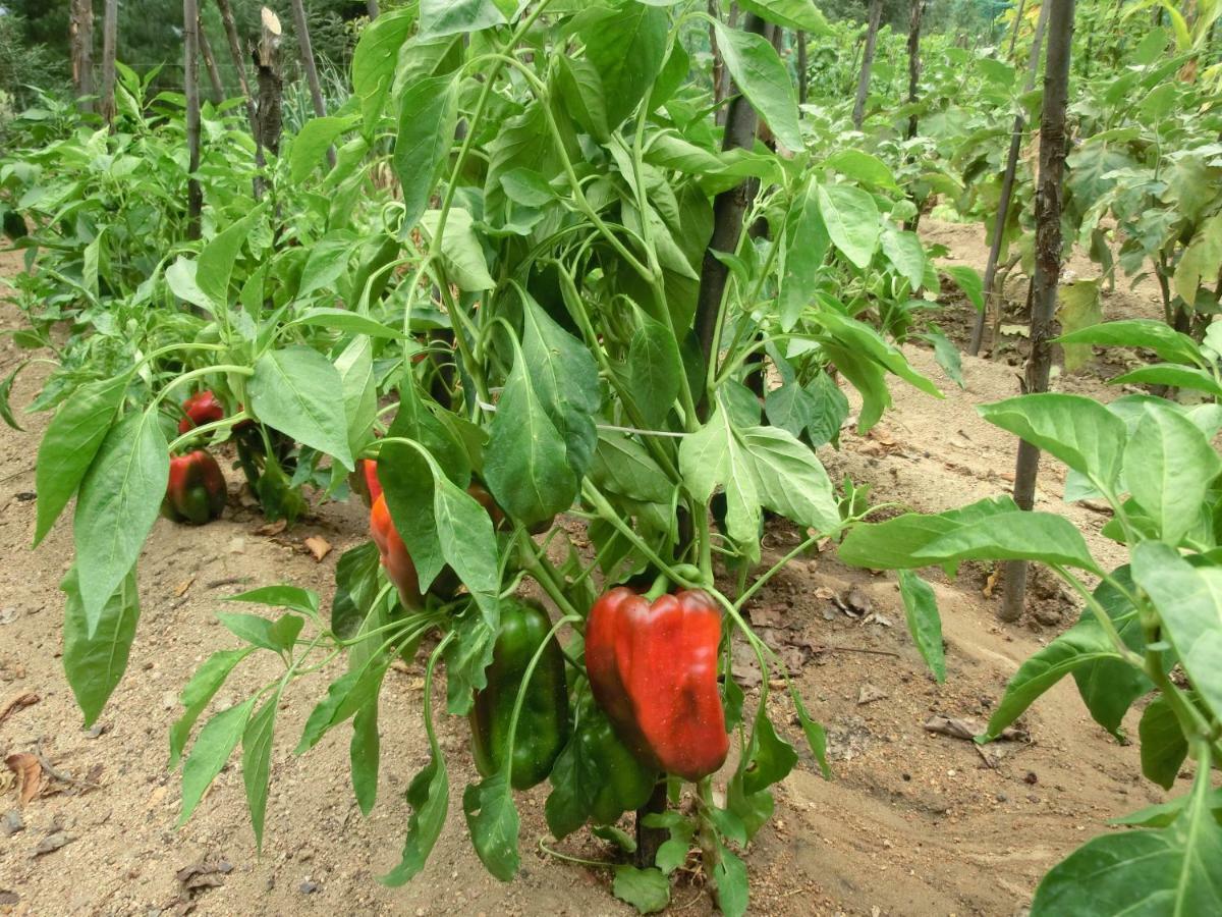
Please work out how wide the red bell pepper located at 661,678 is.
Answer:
0.070 m
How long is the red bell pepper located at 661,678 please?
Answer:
0.109 m
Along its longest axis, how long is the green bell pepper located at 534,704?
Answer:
0.109 m
